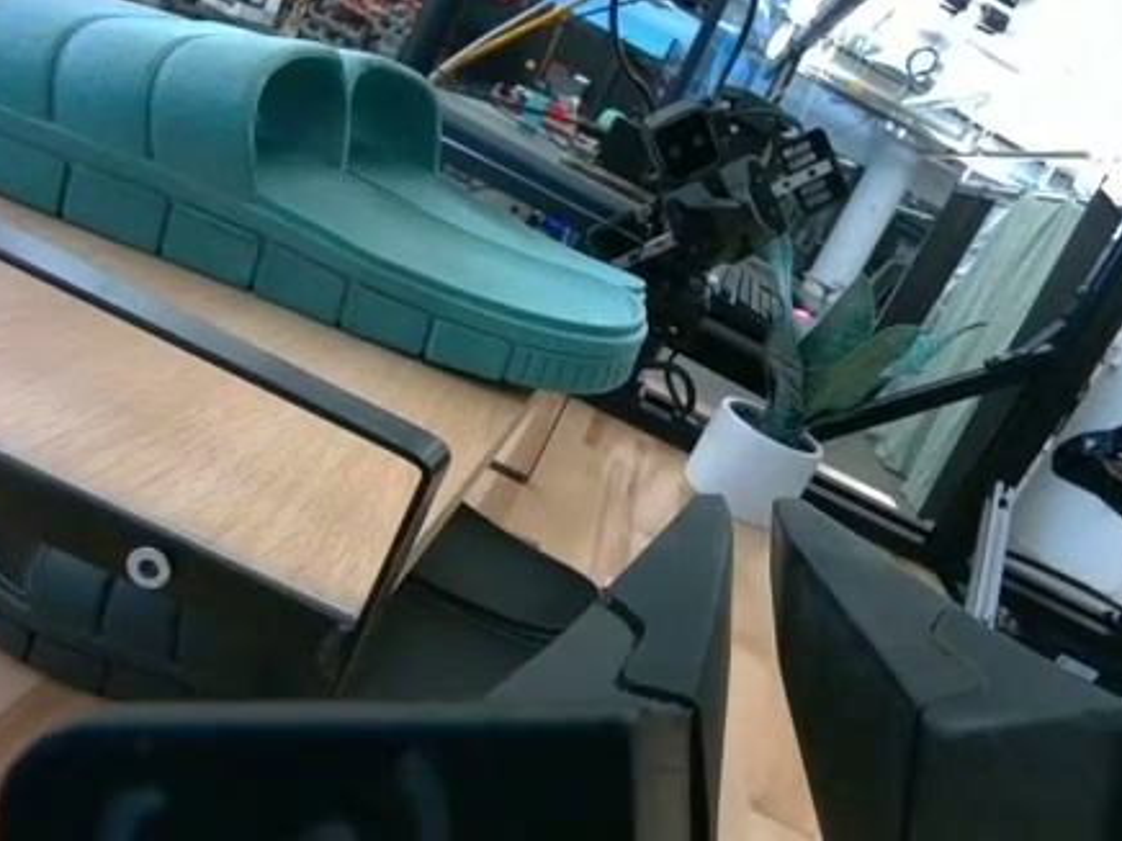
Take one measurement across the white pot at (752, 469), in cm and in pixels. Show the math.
True size ~ 9.6 cm
Edges: (701, 435), (800, 495)
Size in pixels = sqrt((800 - 701)**2 + (495 - 435)**2) = 116 px
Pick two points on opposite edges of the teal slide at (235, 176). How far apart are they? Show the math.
True size ~ 7.5 cm
Edges: (198, 271), (290, 39)
Size in pixels = sqrt((290 - 198)**2 + (271 - 39)**2) = 250 px
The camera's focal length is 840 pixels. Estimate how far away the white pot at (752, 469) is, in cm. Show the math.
Depth = focal length * true size / size in pixels = 840 * 9.6 / 116 = 69.5 cm
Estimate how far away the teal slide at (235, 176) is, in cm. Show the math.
Depth = focal length * true size / size in pixels = 840 * 7.5 / 250 = 25.2 cm
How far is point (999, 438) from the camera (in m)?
0.761
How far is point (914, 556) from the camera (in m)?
0.807
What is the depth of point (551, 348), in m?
0.280
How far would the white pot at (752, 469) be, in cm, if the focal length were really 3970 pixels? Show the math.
Depth = focal length * true size / size in pixels = 3970 * 9.6 / 116 = 328.6 cm
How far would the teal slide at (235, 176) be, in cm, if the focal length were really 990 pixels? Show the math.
Depth = focal length * true size / size in pixels = 990 * 7.5 / 250 = 29.7 cm
